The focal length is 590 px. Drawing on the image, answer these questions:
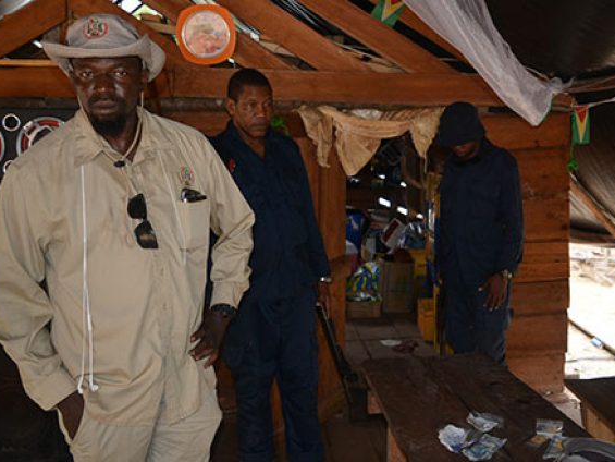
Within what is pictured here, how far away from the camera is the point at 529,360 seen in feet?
15.4

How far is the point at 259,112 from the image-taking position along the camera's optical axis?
292 cm

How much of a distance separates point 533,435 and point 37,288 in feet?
5.42

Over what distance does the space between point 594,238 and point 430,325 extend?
2.63 m

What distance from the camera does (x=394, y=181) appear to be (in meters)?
10.3

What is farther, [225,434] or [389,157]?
[389,157]

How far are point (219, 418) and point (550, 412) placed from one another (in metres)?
1.17

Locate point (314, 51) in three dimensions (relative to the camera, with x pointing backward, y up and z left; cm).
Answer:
(-419, 126, -5)

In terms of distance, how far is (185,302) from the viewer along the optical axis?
6.39 feet

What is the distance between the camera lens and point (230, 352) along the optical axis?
294 centimetres

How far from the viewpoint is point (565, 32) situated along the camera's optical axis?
312 cm

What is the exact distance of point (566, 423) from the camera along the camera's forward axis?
1.95m

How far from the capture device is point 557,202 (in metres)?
4.55

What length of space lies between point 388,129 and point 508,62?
1.24 meters

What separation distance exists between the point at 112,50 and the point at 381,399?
1.56m

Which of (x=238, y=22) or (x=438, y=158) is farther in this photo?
(x=438, y=158)

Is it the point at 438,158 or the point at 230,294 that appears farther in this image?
the point at 438,158

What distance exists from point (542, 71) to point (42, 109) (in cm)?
328

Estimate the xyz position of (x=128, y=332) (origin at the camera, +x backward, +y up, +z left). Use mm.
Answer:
(-1845, -309, 540)

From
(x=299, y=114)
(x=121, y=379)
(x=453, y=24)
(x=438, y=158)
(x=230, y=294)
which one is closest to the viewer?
(x=121, y=379)

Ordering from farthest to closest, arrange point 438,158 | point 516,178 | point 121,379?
point 438,158 > point 516,178 > point 121,379

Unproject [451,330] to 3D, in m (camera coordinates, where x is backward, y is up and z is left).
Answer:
(-3.73, -0.64, -0.92)

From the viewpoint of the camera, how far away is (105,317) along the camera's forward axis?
1.84 meters
